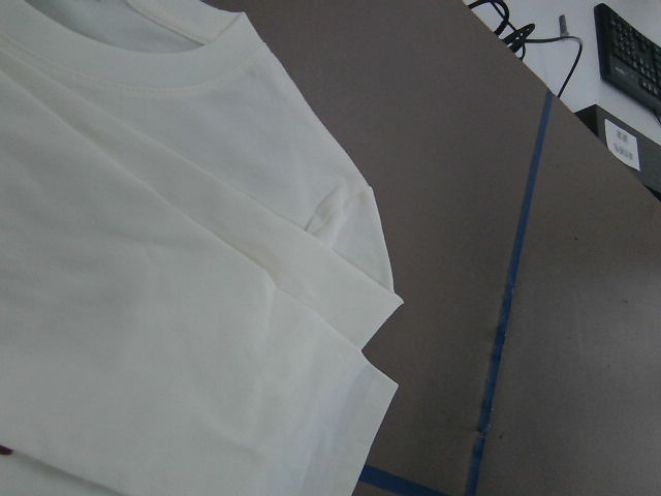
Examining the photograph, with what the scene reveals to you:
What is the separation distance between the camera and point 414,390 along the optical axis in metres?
0.327

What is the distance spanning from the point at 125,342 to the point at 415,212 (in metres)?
0.216

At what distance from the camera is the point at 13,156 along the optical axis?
0.730ft

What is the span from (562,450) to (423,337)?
17.6cm

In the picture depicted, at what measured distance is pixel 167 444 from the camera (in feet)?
0.768

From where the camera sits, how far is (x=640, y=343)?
0.499m

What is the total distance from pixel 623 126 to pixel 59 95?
671 millimetres

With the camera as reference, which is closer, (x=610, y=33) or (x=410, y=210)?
(x=410, y=210)

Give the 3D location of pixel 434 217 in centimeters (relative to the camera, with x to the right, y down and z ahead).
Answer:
(7.9, -2.5, 36.6)

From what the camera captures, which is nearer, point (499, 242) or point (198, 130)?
point (198, 130)

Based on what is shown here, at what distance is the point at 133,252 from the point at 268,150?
0.103 m

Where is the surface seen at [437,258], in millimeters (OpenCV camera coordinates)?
(80, 6, 360)

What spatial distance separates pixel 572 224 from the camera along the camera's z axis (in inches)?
18.39

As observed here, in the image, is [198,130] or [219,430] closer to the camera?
[219,430]

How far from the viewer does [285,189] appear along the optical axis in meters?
0.300

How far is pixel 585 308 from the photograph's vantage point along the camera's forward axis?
0.453 m

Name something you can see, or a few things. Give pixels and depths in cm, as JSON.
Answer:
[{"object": "layered sleeve cuffs", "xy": [352, 340], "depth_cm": 30.8}]

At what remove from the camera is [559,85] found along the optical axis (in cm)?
69.8
